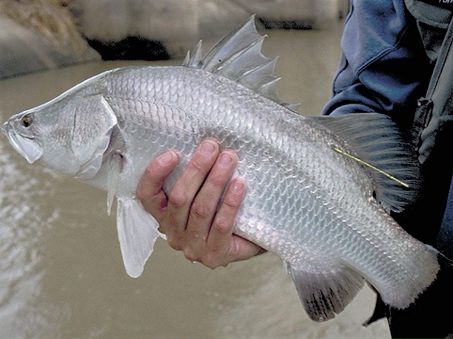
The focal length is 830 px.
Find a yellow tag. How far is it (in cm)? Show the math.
Pixel: (371, 167)
Edge pixels: (333, 148), (408, 186)
Apparent size = sqrt((408 - 333)^2 + (186 - 148)^2) = 84 px
Actual size ≈ 7.6 cm
Depth = focal length * actual size / apparent size = 830 * 7.6 / 84 = 75.1 cm
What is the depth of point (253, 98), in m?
0.738
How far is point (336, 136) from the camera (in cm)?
75.6
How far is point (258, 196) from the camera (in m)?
0.734
